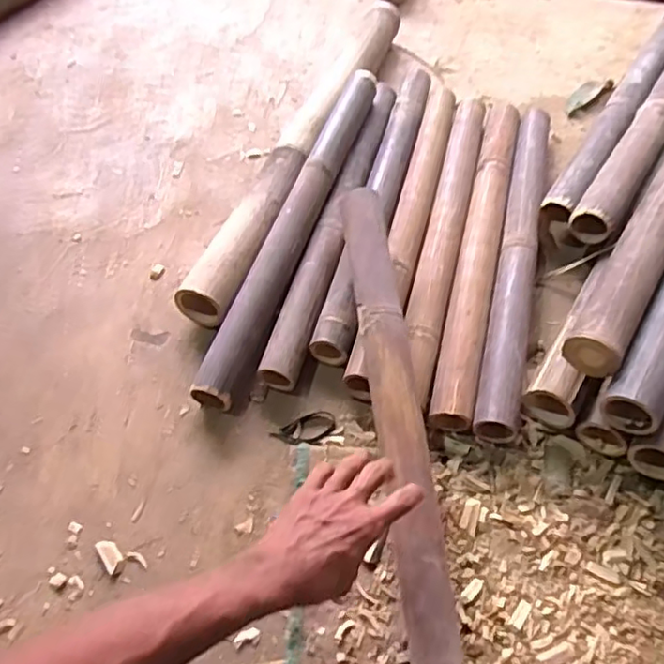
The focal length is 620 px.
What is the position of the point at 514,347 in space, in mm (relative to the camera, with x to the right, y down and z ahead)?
(236, 20, 802)

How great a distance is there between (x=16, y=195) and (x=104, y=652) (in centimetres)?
86.4

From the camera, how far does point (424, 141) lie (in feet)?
3.512

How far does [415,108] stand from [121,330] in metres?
0.648

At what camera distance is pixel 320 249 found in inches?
36.00

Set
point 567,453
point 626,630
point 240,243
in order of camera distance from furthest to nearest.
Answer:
1. point 240,243
2. point 567,453
3. point 626,630

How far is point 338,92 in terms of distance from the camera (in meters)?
1.088

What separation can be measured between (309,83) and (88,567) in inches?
38.04

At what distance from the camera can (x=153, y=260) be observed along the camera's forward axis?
958 mm

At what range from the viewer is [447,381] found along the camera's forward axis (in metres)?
0.783

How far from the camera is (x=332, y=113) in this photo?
1049 millimetres

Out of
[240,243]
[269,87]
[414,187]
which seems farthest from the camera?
[269,87]

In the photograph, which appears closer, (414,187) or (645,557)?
(645,557)

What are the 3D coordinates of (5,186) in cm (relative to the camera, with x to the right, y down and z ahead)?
(-55.4, -24.7, 105.1)

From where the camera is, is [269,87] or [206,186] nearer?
[206,186]

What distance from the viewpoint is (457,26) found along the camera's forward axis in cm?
138.3

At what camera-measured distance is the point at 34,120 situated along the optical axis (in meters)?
1.161

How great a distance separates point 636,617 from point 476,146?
744 mm

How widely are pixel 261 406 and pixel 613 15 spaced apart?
1.262 m

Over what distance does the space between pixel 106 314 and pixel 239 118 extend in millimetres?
489

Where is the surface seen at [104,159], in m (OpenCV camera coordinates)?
(-0.404, -0.305, 1.101)

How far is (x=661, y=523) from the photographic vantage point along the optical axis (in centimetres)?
70.7

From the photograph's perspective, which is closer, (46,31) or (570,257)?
(570,257)
